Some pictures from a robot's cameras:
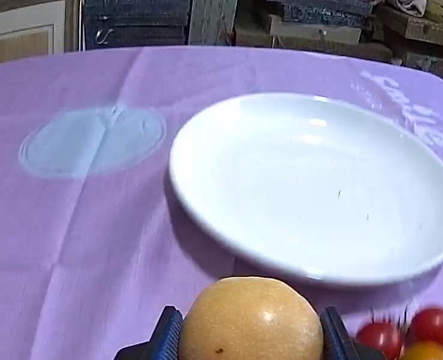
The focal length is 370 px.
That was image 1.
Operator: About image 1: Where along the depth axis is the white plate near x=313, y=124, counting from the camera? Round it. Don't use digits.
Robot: forty centimetres
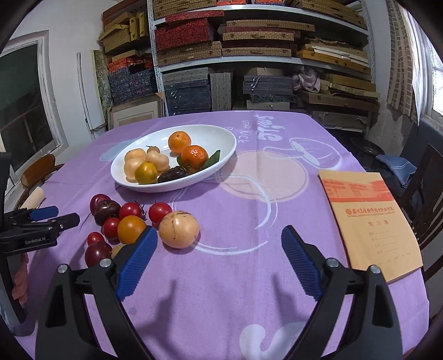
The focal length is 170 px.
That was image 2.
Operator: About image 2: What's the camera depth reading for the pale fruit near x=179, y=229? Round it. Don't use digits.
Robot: seventeen centimetres
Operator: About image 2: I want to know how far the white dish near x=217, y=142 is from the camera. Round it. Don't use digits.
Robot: thirty-seven centimetres
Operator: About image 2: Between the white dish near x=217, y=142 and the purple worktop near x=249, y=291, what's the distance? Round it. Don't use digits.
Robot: thirty centimetres
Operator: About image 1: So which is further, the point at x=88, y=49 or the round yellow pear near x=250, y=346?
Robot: the point at x=88, y=49
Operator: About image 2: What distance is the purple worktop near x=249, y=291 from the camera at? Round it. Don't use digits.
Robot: fourteen centimetres
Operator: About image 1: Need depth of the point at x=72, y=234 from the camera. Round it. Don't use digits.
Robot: twenty-seven centimetres
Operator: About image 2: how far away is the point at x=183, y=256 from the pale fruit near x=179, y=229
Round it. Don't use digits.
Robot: three centimetres
